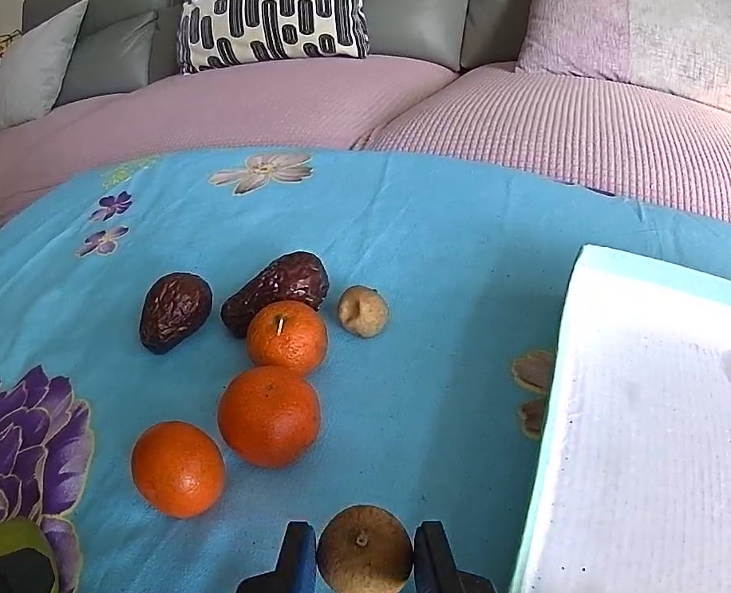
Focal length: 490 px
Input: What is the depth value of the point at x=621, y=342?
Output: It's 8.2 in away.
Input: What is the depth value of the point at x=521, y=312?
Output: It's 9.2 in away.
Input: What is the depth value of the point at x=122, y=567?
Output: It's 5.6 in away.
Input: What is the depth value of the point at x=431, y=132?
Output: It's 18.4 in away.
